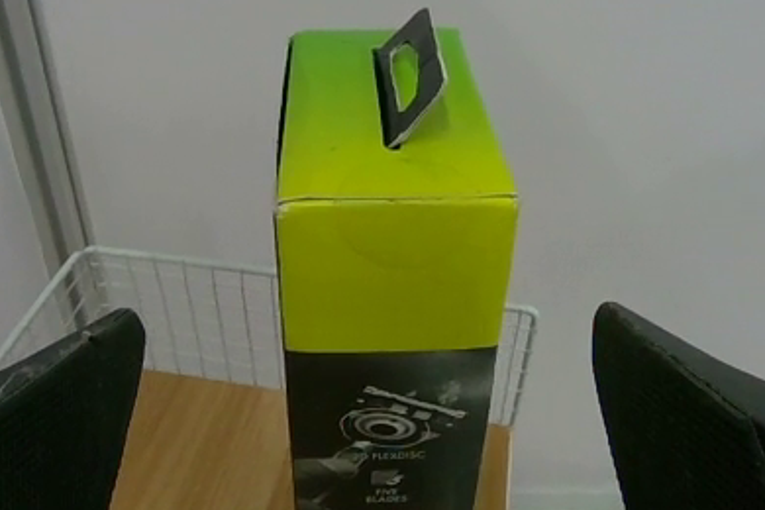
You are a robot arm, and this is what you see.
Estimate the distance from the fingertips to the box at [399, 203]. (Unit: metres) Reply in plain English.
0.030m in a straight line.
